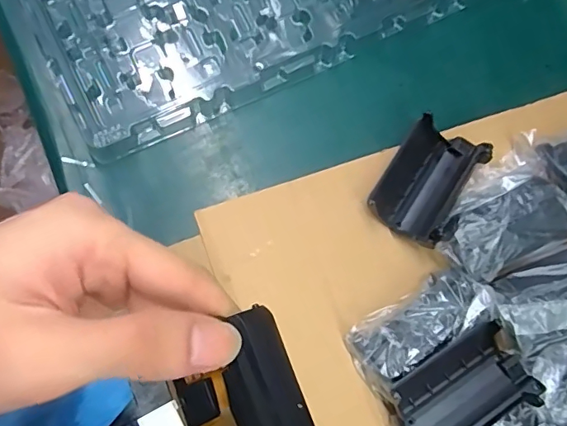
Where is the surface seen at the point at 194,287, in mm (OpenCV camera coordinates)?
(-31, 26, 171)

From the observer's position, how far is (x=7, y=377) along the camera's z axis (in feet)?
0.452

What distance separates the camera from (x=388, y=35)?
0.341 meters

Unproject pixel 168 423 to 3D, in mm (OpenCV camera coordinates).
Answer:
(-40, 73, 167)

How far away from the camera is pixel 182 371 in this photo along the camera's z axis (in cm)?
15.8

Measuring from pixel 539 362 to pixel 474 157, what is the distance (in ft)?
0.397

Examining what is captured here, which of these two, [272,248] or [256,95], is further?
[256,95]

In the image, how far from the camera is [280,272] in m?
0.292

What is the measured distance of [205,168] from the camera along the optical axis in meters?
0.312

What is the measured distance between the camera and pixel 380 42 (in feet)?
1.117

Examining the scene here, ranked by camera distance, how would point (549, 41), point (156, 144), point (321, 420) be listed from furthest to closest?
point (549, 41) → point (156, 144) → point (321, 420)

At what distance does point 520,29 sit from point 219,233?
244 millimetres

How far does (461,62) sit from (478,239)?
13.2 centimetres

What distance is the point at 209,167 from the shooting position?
0.313 meters

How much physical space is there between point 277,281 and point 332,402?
0.249ft

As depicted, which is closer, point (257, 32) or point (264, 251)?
point (264, 251)

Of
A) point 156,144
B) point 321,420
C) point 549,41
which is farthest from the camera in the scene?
point 549,41

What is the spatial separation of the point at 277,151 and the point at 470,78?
5.42 inches

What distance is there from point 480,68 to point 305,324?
0.676 ft

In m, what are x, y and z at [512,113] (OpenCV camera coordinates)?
(0.146, -0.062, 0.328)

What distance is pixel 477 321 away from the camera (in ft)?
0.872

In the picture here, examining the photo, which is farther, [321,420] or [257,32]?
[257,32]

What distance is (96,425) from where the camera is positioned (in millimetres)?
383
